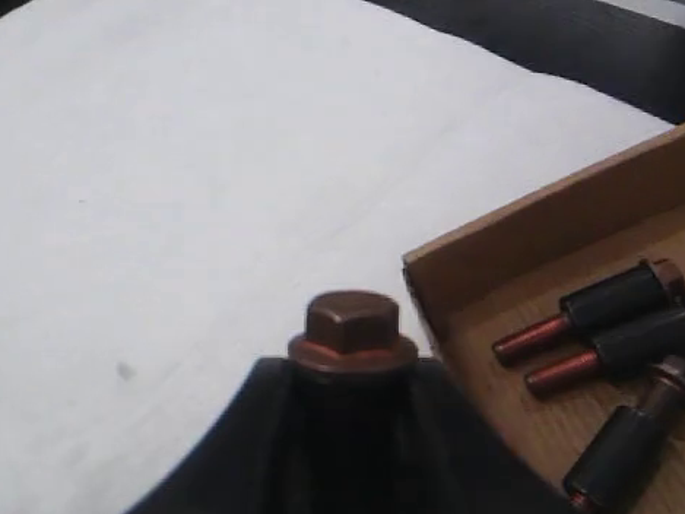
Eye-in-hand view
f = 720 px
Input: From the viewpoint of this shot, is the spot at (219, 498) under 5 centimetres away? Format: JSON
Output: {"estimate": false}
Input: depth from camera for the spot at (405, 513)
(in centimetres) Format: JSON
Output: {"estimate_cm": 11.2}
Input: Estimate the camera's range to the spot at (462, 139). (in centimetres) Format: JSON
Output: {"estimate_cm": 35.0}
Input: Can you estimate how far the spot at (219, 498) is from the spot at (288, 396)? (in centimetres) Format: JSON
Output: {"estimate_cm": 2.6}
